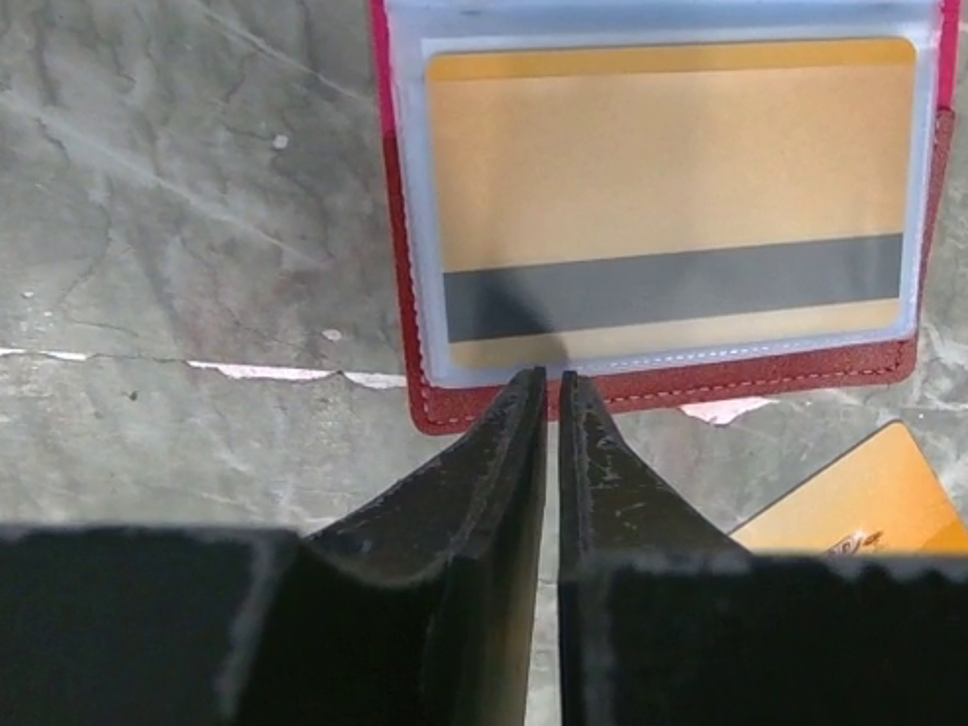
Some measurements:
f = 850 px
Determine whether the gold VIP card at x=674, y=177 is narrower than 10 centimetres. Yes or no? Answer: Yes.
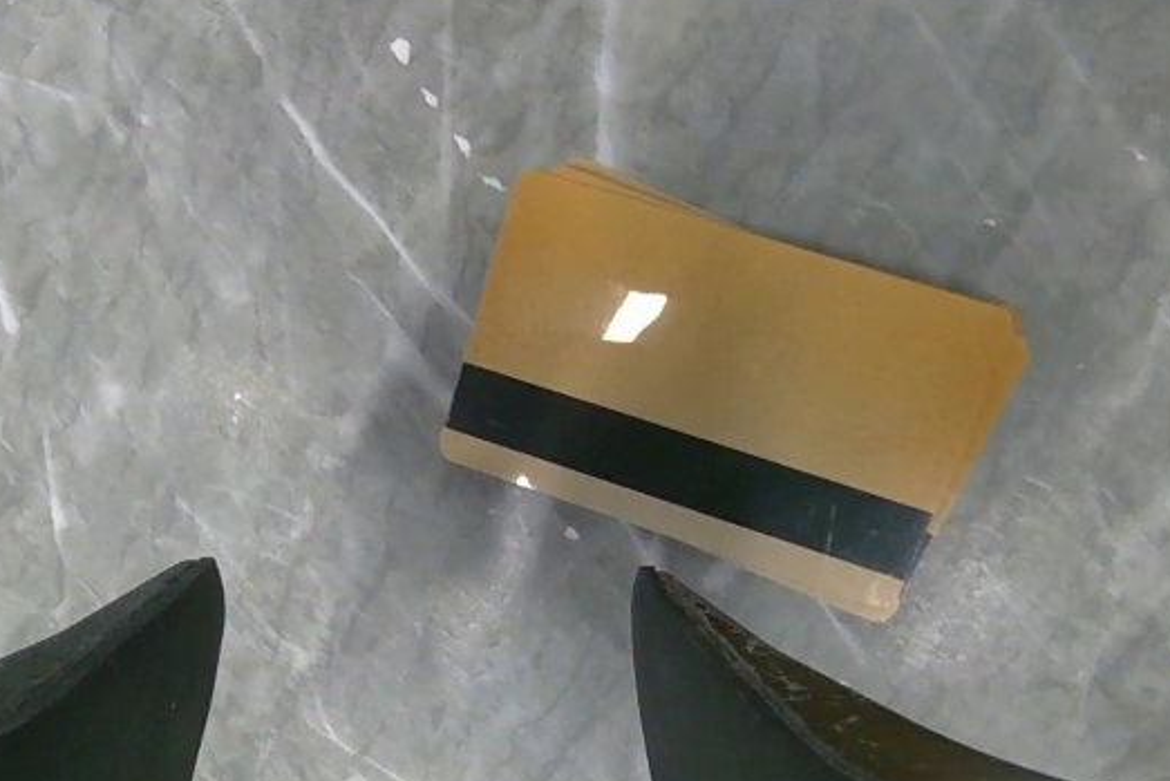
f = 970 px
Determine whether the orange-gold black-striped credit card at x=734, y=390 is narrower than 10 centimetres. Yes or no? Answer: Yes.
